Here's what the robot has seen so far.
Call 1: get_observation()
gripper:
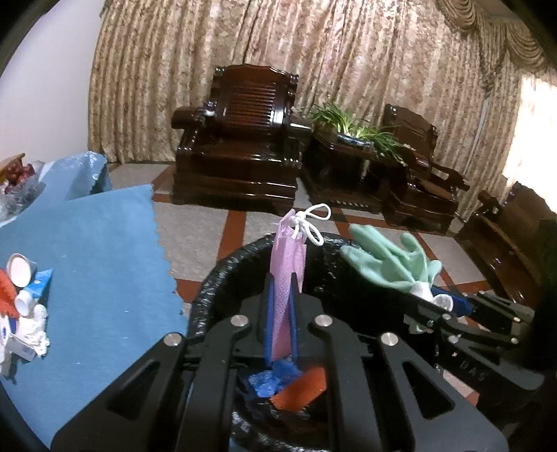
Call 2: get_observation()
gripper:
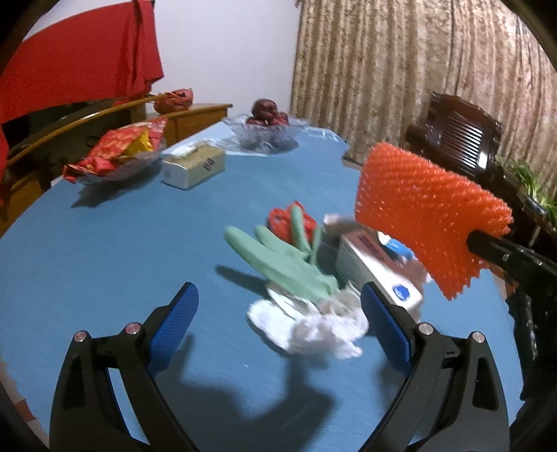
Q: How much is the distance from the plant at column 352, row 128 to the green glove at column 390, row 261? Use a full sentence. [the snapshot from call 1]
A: The green glove at column 390, row 261 lies at a distance from the plant at column 352, row 128 of about 156 centimeters.
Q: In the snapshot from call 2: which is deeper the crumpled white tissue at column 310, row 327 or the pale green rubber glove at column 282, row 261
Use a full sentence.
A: Given the crumpled white tissue at column 310, row 327 and the pale green rubber glove at column 282, row 261, the farther one from the lens is the pale green rubber glove.
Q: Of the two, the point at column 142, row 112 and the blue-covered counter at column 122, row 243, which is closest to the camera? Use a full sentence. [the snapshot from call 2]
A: Of the point at column 142, row 112 and the blue-covered counter at column 122, row 243, nearest the camera position is the blue-covered counter at column 122, row 243.
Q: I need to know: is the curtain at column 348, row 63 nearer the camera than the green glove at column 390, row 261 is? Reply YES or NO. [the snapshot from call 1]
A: NO.
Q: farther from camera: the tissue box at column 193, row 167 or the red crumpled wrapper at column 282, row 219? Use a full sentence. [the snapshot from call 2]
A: Out of the tissue box at column 193, row 167 and the red crumpled wrapper at column 282, row 219, the one further from the camera is the tissue box.
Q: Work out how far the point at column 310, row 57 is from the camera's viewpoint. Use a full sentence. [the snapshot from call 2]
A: The z-distance from the camera to the point at column 310, row 57 is 184 centimeters.
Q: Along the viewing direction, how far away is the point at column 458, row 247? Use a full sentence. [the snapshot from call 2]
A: Along the camera's viewing axis, the point at column 458, row 247 is 12 centimeters out.
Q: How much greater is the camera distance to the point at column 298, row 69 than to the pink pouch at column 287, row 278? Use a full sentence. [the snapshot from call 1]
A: Measured from the camera, the point at column 298, row 69 sits behind the pink pouch at column 287, row 278 by 140 centimeters.
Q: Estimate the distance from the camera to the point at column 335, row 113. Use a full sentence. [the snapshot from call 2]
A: From the lens, the point at column 335, row 113 is about 202 centimeters away.
